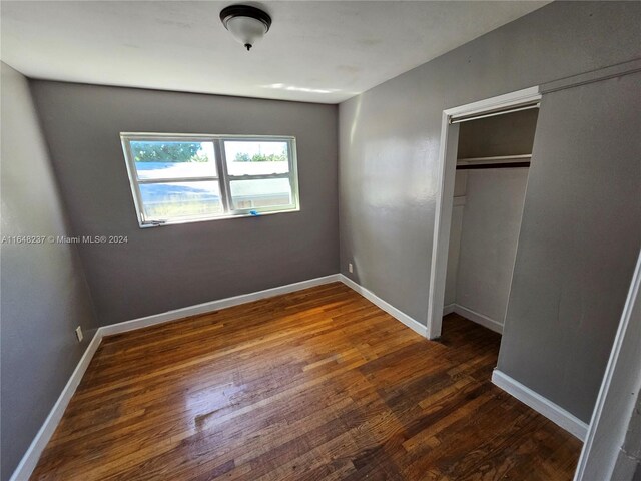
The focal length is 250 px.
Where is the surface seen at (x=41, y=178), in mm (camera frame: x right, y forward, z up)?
(-2152, 1950, 475)

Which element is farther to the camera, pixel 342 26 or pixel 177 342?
pixel 177 342

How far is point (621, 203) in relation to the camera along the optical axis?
119cm

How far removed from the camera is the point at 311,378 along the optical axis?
1985 millimetres

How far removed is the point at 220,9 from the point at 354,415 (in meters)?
2.45

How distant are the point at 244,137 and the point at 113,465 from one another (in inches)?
111

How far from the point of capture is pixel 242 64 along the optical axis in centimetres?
190

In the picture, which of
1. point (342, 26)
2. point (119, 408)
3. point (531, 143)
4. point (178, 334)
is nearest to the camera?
point (342, 26)

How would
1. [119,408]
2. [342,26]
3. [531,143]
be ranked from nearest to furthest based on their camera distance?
1. [342,26]
2. [119,408]
3. [531,143]

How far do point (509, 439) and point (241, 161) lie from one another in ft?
10.6

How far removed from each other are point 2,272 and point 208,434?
1.50m

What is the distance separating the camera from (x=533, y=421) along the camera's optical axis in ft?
5.18

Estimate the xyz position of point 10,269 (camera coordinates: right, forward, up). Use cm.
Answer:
(-182, 148, -17)

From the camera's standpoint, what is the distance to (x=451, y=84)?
6.08 feet

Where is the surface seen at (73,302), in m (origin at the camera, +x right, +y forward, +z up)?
(-2.10, 2.15, -0.52)

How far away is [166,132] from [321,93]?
162 centimetres

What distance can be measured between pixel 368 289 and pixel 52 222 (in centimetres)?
306

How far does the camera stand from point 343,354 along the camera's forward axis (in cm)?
224

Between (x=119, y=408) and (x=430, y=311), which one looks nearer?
(x=119, y=408)

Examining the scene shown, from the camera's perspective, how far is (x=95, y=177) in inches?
91.6

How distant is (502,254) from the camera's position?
2.33 m

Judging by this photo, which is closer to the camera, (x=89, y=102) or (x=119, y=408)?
(x=119, y=408)

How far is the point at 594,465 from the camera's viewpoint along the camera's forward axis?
2.52 feet
